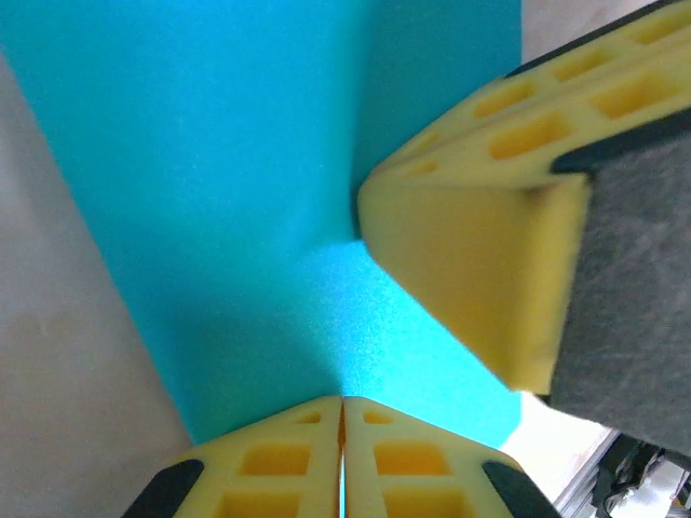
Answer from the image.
how much further back is point <423, 342> compared to the paper located at <216, 162>
(Unit: m) Reply in plain English.
Answer:
Point <423, 342> sits deeper in the scene than the paper located at <216, 162>, by 0.046 m.
How far is point <124, 465> from me, looking through this camera in m? Reply in plain English.
Answer:
Seen from the camera, point <124, 465> lies at a depth of 0.066 m.
So how far away from us is point <186, 249> in this picture in m? Reply in plain English.
Answer:
Point <186, 249> appears at a camera distance of 0.061 m.
How far away does point <235, 253> sit from the point where this was shot in m? Reply in plain English.
Answer:
From the viewpoint of this photo, point <235, 253> is 0.066 m away.
What's the depth to point <432, 261> in m? Reply in plain English.
Answer:
Relative to the camera, point <432, 261> sits at a depth of 0.062 m.
